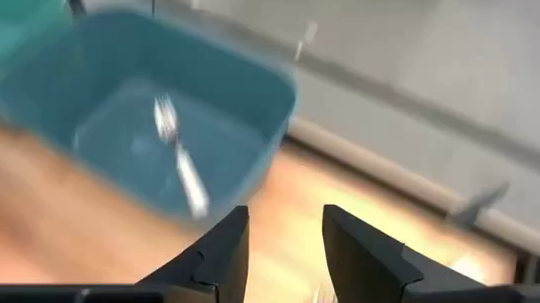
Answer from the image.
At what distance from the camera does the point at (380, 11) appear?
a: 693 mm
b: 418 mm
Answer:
a: 693 mm
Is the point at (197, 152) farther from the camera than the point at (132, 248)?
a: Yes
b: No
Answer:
a: Yes
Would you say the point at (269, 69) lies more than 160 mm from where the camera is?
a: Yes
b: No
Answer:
a: Yes
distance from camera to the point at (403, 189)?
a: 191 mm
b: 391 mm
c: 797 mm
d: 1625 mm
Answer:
b: 391 mm
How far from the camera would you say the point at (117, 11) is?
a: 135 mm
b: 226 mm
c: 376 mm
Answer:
c: 376 mm
